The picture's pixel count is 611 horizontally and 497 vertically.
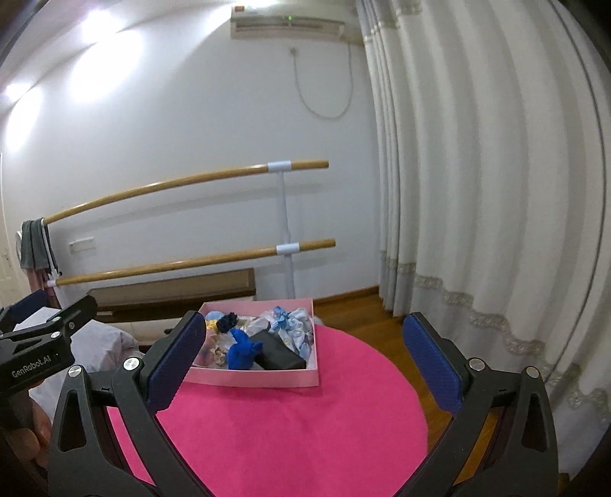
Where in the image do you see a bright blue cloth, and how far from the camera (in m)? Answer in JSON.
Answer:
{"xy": [242, 350], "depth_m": 0.344}

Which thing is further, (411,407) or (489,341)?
(489,341)

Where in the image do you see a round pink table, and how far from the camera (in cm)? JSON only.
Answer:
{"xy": [290, 432], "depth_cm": 23.9}

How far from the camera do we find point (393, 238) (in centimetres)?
122.1

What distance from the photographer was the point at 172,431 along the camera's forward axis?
23.5cm

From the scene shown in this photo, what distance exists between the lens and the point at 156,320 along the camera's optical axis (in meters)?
1.07

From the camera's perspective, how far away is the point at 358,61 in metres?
1.18

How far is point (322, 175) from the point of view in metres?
1.33

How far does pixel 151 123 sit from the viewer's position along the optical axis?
1003 mm

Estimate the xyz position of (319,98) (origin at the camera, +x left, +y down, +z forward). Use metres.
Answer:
(-0.101, -0.885, 1.199)

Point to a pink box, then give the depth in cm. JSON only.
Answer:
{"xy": [259, 380], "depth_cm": 30.7}

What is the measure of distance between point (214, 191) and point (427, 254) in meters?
1.15

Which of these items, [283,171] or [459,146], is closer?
[459,146]

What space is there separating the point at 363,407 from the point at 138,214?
1415mm

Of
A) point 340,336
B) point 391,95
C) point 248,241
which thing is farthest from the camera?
point 248,241

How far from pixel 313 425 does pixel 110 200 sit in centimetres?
125.4

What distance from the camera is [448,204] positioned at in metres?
0.86

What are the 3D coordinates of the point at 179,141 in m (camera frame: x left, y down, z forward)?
(0.682, -0.588, 1.082)

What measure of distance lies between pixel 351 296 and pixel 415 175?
0.93 meters

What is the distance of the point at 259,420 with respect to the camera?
26.1 cm
